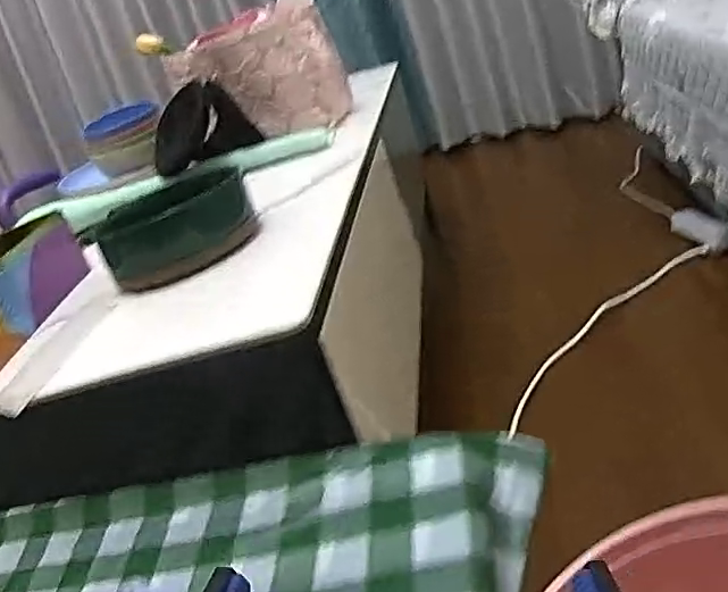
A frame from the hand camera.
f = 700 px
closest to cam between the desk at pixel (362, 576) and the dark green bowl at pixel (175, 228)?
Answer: the desk
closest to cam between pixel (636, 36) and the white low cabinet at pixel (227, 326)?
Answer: the white low cabinet at pixel (227, 326)
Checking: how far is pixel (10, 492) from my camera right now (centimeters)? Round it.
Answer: approx. 51 cm
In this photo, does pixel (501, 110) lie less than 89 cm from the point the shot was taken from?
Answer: nope
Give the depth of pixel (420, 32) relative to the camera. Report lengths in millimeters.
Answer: approx. 2130 mm
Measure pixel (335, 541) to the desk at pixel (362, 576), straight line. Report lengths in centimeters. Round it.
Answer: approx. 4 cm
